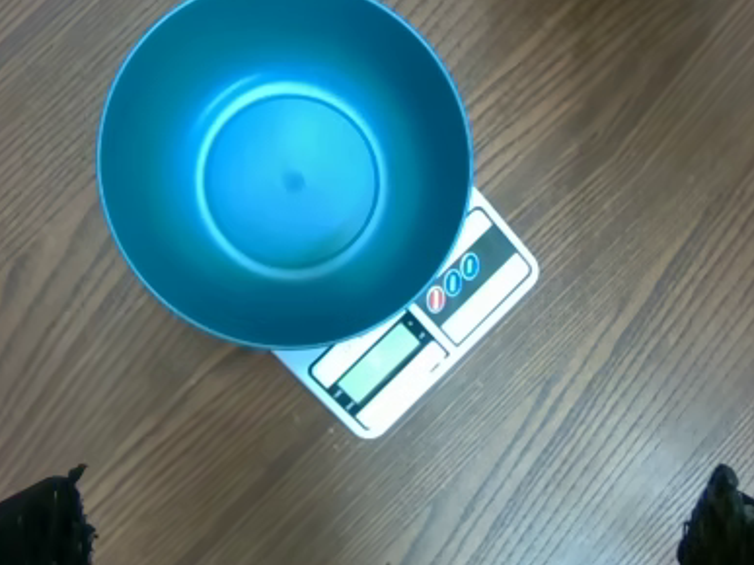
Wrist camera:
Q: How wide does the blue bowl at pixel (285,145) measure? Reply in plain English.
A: Approximately 167 mm.
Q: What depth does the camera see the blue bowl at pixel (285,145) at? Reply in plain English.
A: Around 343 mm.
